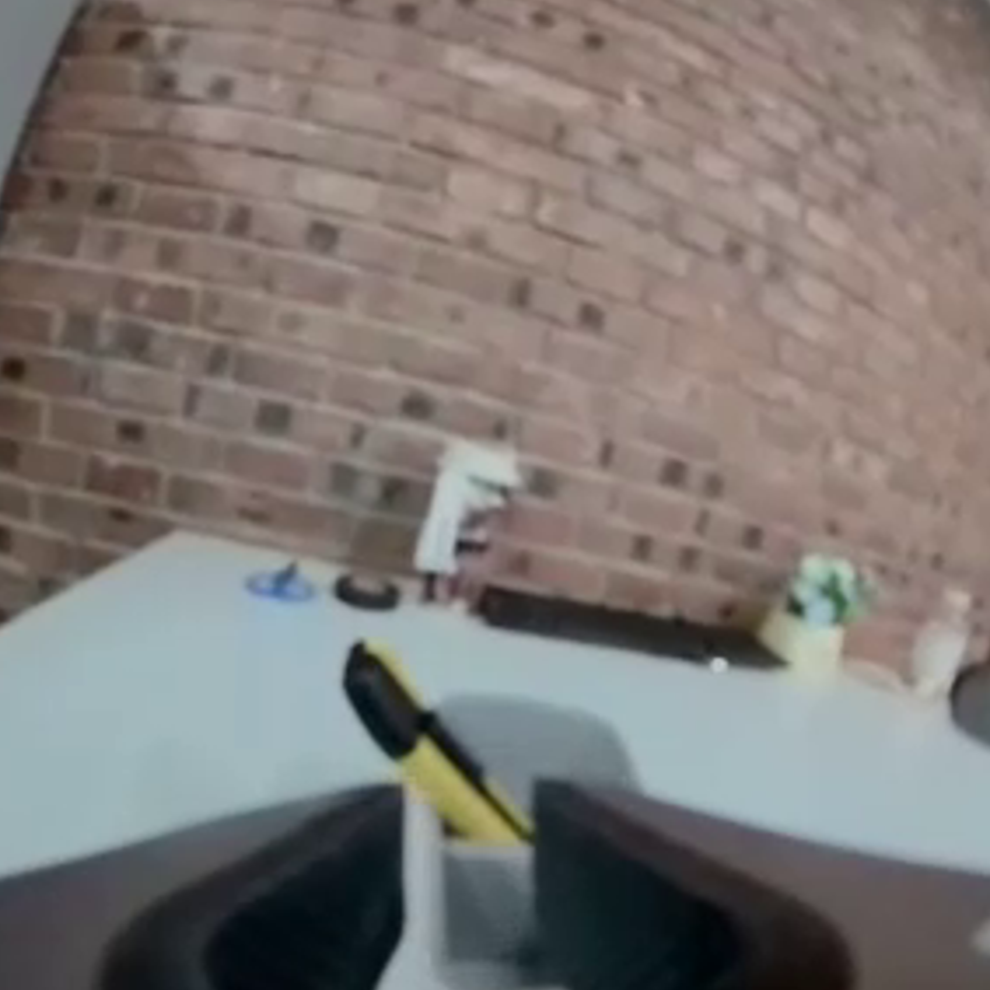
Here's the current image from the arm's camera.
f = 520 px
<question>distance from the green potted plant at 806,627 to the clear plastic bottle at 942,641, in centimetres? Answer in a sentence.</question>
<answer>The clear plastic bottle at 942,641 lies at a distance from the green potted plant at 806,627 of about 23.8 centimeters.</answer>
